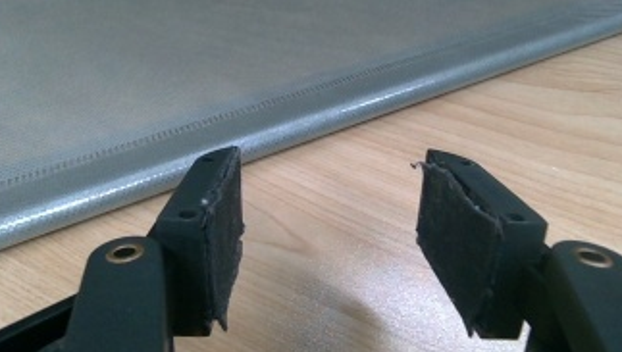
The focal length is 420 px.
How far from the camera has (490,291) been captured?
2.95 inches

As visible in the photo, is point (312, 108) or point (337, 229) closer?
point (337, 229)

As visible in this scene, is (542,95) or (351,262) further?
(542,95)

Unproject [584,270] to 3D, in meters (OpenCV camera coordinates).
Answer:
(0.041, 0.014, 0.064)

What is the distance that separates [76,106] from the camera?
16.1 cm

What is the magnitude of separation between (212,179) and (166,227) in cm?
1.7

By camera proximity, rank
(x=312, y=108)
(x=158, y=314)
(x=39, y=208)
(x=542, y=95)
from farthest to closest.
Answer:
(x=542, y=95) > (x=312, y=108) > (x=39, y=208) > (x=158, y=314)

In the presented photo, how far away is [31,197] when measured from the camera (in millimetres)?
134

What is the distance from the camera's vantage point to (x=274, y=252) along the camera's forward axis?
13.4 centimetres

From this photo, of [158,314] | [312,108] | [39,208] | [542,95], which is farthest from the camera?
[542,95]

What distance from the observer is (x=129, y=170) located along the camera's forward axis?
144 millimetres

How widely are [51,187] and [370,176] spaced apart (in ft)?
0.363

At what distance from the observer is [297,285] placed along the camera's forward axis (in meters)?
0.128

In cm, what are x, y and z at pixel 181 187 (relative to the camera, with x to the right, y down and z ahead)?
(-2.6, 0.2, 8.2)

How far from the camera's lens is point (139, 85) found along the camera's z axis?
0.560ft

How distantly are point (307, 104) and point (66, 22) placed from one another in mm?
123

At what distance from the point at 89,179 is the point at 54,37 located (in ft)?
0.288

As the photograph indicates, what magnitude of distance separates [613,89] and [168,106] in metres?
0.200

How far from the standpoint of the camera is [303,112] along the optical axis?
16.7 cm

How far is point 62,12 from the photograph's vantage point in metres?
0.195

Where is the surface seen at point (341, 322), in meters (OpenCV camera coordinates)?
(0.009, 0.043, 0.123)

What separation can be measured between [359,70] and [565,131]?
90 mm

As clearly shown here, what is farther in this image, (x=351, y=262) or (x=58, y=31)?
(x=58, y=31)
